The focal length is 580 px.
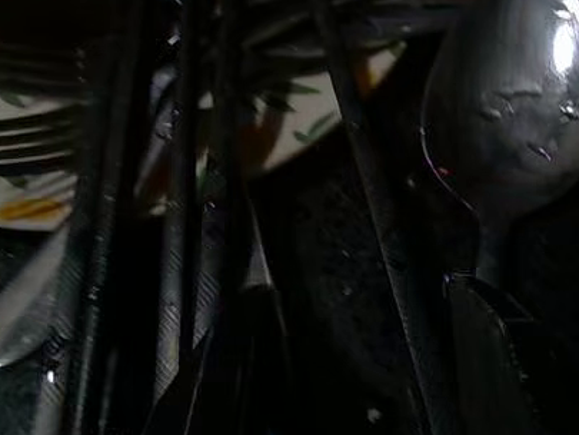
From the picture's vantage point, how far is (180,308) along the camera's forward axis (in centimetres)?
11.9

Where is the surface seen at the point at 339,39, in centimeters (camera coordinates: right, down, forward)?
(1.3, -4.6, 14.8)

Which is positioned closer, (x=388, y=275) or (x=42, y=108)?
(x=388, y=275)

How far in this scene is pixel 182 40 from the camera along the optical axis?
15.1 centimetres

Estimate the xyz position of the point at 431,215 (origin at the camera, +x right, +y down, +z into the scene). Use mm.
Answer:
(33, -1, 133)

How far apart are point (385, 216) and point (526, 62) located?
51 millimetres

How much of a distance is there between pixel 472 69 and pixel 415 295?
63mm

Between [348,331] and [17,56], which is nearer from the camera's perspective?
[348,331]

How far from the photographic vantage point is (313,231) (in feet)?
0.44

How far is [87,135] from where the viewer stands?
148mm

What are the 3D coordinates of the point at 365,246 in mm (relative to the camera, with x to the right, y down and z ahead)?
(17, 7, 131)

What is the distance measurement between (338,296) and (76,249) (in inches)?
2.29

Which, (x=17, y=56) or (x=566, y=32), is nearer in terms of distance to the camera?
(x=566, y=32)

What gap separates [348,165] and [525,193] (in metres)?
0.04

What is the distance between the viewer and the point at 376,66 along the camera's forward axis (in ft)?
0.48

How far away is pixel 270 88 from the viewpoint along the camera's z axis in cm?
14.8

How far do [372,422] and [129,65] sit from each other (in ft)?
0.35

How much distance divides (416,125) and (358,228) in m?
0.03

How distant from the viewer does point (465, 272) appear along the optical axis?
0.13 meters

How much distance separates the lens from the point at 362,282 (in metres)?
0.12

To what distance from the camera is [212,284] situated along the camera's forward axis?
121 millimetres
